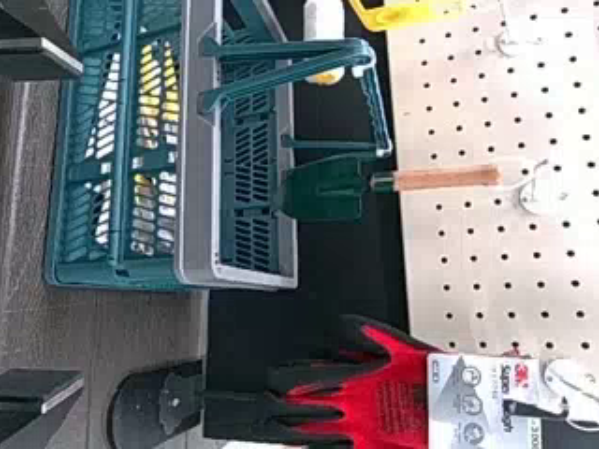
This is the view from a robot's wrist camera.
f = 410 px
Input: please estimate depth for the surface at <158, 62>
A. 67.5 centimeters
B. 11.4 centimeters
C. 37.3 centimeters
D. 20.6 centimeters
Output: C
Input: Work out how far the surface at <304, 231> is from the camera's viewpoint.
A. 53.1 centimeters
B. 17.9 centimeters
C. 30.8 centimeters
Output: A
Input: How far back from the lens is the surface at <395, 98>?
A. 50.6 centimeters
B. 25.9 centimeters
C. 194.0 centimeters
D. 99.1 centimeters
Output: A
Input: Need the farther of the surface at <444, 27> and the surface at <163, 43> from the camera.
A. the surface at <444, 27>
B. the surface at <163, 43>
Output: A
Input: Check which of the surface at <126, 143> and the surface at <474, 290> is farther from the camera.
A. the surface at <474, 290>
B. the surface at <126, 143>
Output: A
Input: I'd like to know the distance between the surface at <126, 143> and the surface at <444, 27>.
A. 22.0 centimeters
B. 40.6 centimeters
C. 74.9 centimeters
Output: B
